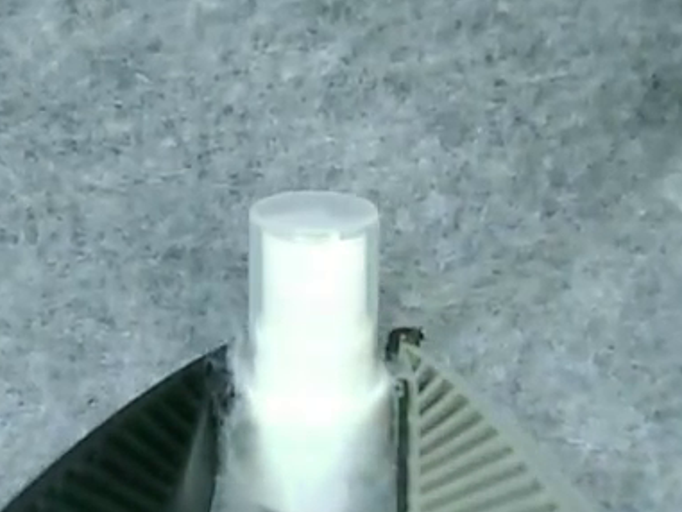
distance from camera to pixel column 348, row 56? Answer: 4.6 in
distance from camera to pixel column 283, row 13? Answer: 4.6 in
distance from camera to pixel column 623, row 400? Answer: 5.4 in
